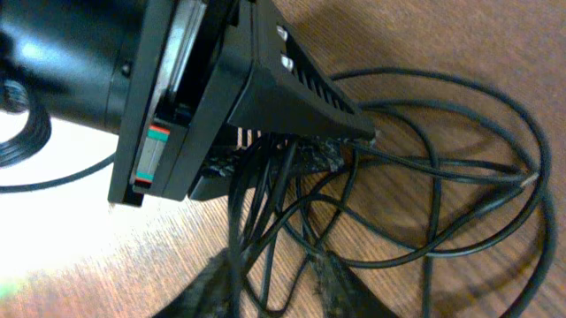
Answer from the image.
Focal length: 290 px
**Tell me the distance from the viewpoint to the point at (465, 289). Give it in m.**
That's 0.134m.

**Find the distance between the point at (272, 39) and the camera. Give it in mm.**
That's 96mm.

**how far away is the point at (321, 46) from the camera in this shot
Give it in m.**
It's about 0.190m away.

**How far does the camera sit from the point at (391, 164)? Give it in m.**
About 0.158m from the camera.

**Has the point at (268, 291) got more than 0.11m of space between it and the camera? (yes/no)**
yes

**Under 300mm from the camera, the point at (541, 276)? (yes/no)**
yes

